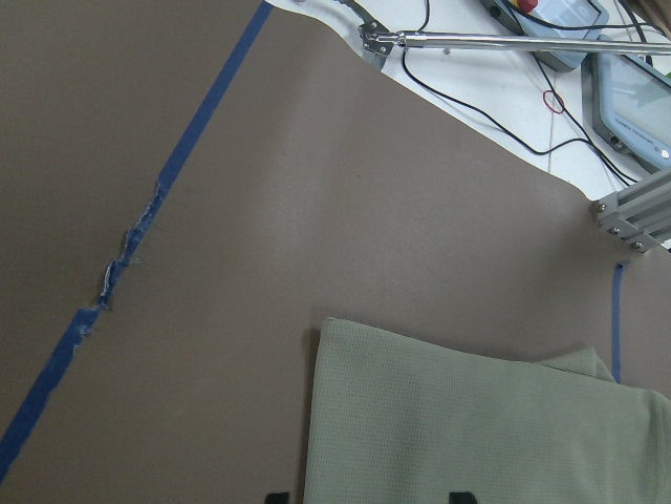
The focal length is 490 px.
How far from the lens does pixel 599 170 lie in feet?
2.348

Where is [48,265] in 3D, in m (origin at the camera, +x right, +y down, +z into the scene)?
(-0.154, 0.005, 0.261)

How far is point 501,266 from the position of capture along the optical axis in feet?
1.334

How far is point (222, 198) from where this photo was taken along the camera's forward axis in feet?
1.047

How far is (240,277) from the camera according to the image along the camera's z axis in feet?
1.000

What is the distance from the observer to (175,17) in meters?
0.356

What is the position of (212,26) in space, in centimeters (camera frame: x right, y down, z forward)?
(-9.3, -17.2, 36.8)

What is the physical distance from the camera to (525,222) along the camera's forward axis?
17.32 inches

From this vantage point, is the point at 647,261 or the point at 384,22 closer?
the point at 647,261

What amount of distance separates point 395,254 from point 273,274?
9.9 cm

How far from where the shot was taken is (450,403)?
1.100 feet

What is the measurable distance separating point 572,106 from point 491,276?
49.0 cm

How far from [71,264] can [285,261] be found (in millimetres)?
125

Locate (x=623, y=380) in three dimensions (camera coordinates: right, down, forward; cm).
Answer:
(24.8, 10.9, 42.0)

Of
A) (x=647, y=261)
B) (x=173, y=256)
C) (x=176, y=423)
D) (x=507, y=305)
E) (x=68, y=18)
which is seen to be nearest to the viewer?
(x=176, y=423)

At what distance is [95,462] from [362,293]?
7.28 inches

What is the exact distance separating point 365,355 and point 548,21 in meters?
0.679

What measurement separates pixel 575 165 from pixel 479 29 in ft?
0.791

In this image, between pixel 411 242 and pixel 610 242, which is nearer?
pixel 411 242

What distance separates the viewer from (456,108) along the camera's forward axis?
2.067ft

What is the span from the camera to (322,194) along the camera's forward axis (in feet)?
1.163

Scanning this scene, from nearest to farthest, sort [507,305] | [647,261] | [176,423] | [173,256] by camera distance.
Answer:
[176,423], [173,256], [507,305], [647,261]

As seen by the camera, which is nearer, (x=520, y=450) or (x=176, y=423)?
(x=176, y=423)
